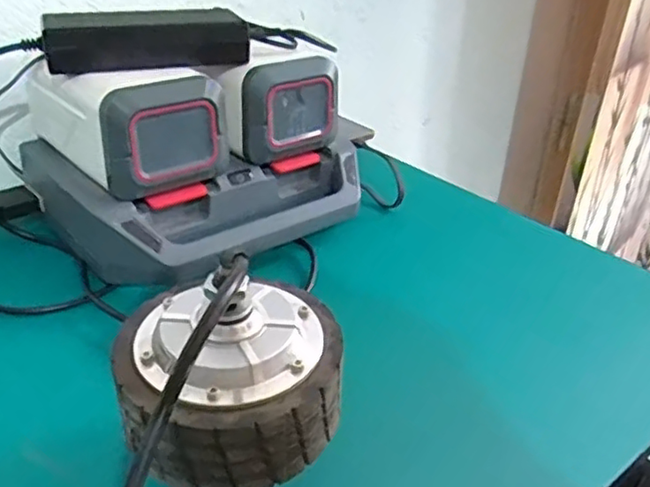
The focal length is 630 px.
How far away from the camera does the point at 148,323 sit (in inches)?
14.01

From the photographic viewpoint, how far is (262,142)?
23.21 inches

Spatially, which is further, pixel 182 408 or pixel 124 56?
pixel 124 56

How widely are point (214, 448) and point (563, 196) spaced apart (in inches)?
41.49

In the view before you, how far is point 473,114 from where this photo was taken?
1171 mm

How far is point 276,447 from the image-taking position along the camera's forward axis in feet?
1.027

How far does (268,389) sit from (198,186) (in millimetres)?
291

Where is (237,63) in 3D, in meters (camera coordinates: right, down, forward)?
(-0.080, -0.164, 0.568)

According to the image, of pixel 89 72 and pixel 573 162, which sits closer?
pixel 89 72

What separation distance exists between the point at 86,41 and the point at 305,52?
0.220 meters

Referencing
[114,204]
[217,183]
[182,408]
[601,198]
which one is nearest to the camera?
[182,408]

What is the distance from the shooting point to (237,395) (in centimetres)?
31.2

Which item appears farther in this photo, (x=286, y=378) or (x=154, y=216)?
(x=154, y=216)

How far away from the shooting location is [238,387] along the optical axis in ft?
1.033

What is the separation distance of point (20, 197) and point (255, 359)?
0.406 m

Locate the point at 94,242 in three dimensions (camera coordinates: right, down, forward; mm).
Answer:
(-199, -1, 539)

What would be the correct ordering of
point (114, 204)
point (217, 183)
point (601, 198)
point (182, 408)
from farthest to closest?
point (601, 198), point (217, 183), point (114, 204), point (182, 408)

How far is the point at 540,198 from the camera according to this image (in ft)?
5.288

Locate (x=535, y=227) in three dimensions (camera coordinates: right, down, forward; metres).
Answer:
(0.228, -0.018, 0.677)

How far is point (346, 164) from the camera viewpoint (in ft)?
2.152

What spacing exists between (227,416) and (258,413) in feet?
0.049

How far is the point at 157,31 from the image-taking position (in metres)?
0.535

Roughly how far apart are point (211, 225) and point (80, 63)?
6.93 inches
